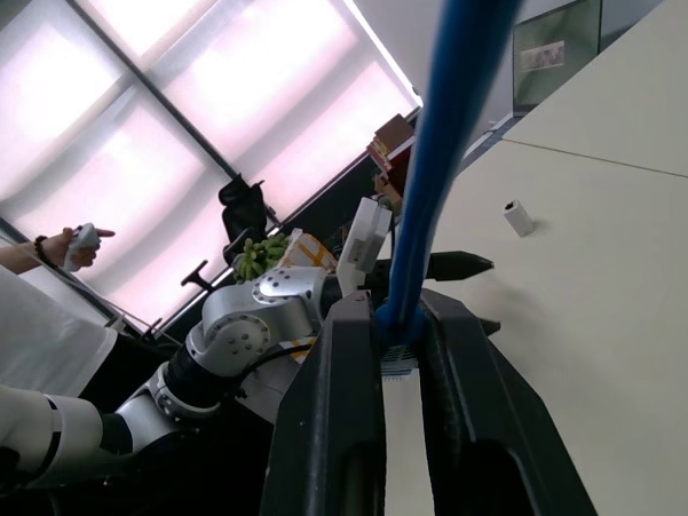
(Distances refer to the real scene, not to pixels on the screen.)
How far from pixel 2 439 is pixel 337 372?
35.6 cm

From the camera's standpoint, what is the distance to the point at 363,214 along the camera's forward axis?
1.094ft

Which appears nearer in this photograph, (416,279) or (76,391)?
(416,279)

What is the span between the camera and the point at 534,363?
0.334m

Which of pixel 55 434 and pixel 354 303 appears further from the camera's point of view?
pixel 55 434

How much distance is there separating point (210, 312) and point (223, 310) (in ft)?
0.039

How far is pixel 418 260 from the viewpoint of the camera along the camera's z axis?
0.231ft

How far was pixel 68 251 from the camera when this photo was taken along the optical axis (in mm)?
1006

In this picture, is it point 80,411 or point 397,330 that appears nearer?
point 397,330

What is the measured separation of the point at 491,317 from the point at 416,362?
34.1 cm

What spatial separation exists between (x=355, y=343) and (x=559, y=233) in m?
0.412

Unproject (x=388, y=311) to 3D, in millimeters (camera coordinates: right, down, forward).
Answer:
(8, 10, 84)

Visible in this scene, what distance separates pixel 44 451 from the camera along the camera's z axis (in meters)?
0.329

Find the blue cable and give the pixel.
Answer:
(443, 160)

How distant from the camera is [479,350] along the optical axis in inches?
2.75

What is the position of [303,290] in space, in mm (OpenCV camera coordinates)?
(-32, 26, 365)

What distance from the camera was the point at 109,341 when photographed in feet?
3.024

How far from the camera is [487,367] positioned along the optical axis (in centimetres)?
6.7
